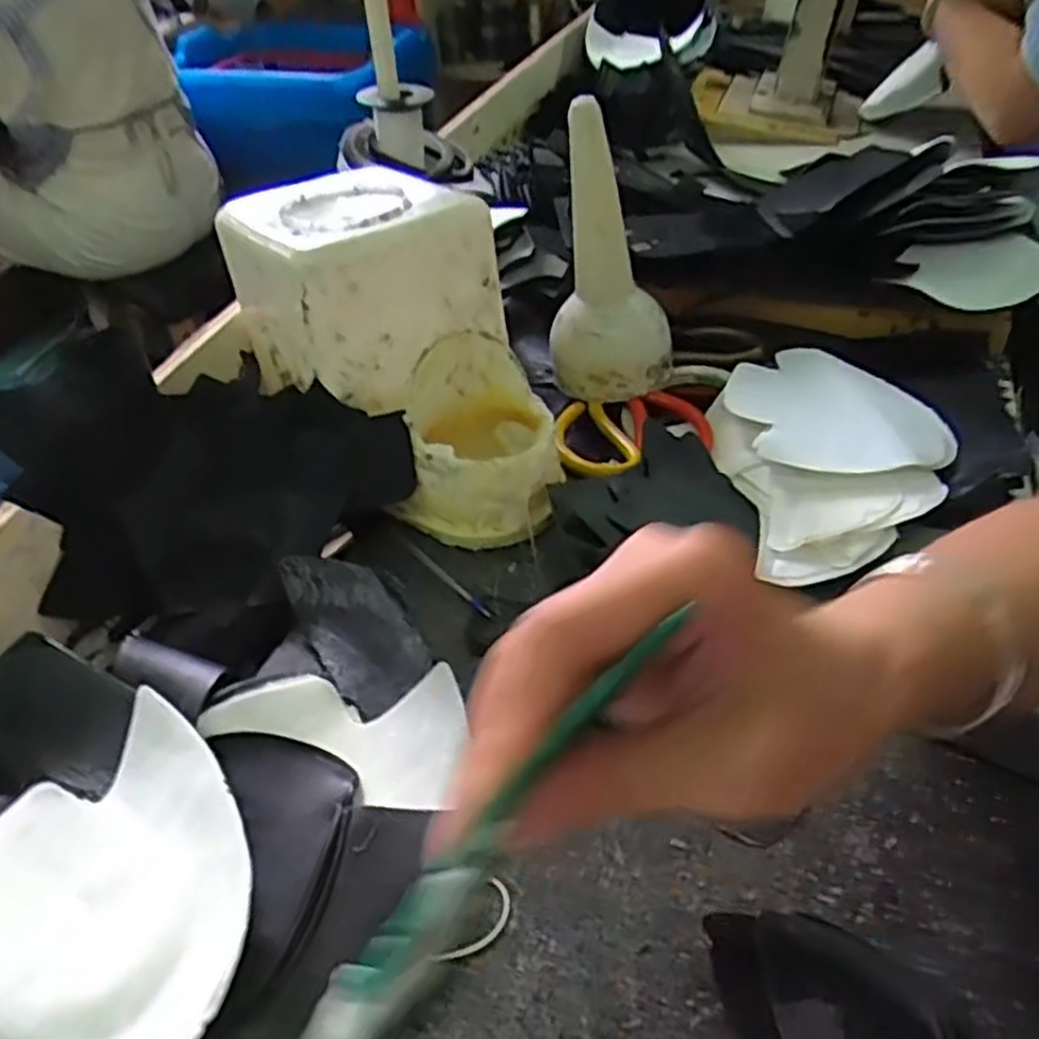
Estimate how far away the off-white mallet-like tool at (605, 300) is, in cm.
58.0
